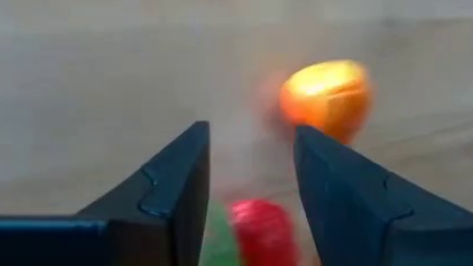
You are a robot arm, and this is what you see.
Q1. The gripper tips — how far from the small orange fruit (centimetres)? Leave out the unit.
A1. 3.7

